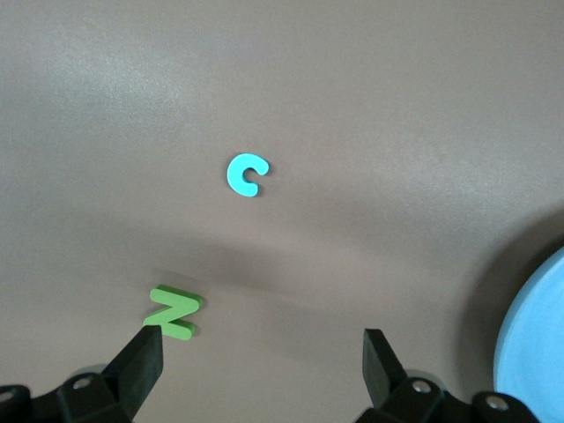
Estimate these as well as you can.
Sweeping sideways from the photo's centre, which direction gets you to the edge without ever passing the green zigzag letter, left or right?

Right

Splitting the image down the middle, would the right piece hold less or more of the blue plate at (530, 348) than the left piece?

More

